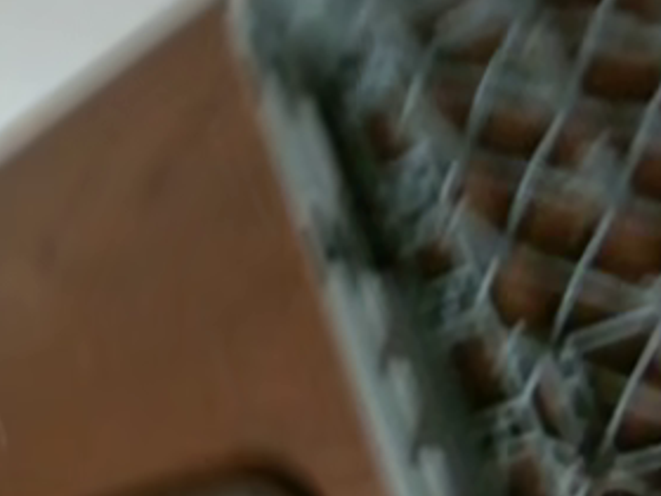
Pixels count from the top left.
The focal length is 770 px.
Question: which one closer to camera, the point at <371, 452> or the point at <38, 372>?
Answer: point at <371, 452>

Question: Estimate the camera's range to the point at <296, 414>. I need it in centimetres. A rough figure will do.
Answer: 43

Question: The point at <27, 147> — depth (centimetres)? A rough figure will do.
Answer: 56

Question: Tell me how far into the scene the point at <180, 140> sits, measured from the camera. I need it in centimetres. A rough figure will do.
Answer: 50

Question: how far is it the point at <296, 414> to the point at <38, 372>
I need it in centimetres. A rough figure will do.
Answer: 21

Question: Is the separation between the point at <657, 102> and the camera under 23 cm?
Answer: No.

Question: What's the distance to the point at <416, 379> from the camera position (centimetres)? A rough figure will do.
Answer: 34

